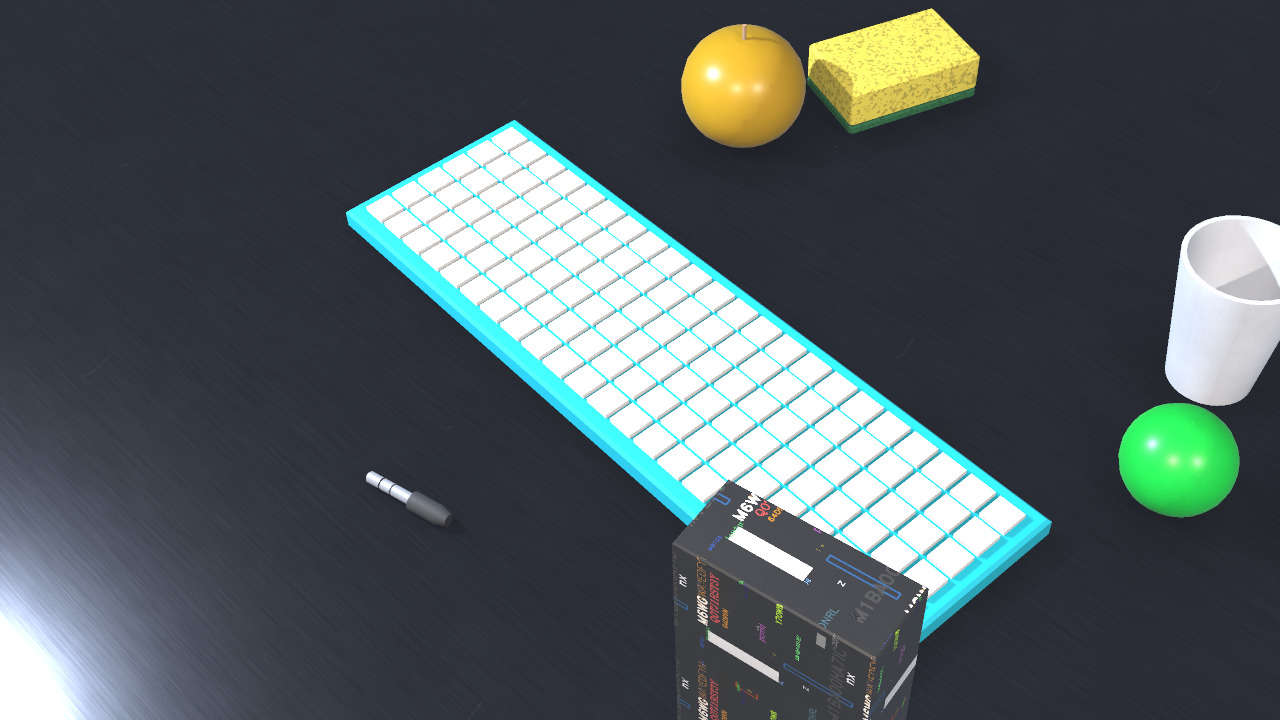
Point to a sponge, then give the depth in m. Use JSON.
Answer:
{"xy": [892, 70], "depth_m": 0.993}

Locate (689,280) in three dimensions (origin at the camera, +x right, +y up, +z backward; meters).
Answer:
(0.028, 0.045, -0.892)

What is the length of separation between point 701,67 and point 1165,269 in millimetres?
299

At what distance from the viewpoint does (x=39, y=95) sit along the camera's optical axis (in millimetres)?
1059

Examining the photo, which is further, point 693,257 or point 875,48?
point 875,48

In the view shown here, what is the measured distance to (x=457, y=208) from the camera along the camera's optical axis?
94.1 cm

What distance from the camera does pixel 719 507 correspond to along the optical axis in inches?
22.40

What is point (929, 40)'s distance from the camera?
1013mm

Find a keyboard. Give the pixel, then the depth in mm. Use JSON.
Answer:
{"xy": [686, 366], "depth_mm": 851}

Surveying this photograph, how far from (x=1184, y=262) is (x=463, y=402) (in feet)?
1.261

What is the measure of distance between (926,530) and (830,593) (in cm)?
23.8

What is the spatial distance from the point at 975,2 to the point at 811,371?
388 millimetres

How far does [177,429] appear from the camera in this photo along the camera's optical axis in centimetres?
85.2

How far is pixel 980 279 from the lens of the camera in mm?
909

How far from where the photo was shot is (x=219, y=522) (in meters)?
0.807

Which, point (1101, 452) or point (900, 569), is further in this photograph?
point (1101, 452)

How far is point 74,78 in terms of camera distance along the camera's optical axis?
1.071m

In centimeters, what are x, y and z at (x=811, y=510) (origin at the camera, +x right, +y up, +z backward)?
(8.6, -7.5, -78.2)
